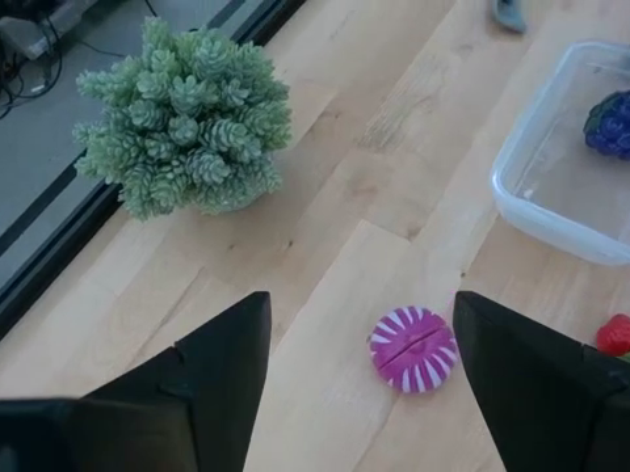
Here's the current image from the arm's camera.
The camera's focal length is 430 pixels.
> Okay, the surface at 328,282 versus the spiky magenta ball at 415,350: which one's closer to the camera? Tell me briefly.
The nearer one is the spiky magenta ball at 415,350.
> How much more remote from the camera is the surface at 99,282 than the surface at 381,340? (in mm) Tell me briefly.
Estimated 97 mm.
> For this photo, is the surface at 587,91 or the surface at 525,416 closer to the camera? Tell me briefly.
The surface at 525,416.
> For the surface at 389,273 and the surface at 411,59, whose distance to the camera is larger? Tell me briefly.
I'd go with the surface at 411,59.
> Next, the distance between the surface at 525,416 and the spiky magenta ball at 415,350. (in mm) Tell me briefly.
They're about 190 mm apart.
> Measure the straight-line distance from the surface at 389,273 to the surface at 381,340. (in mm) Tell me briefly.
68 mm or so.
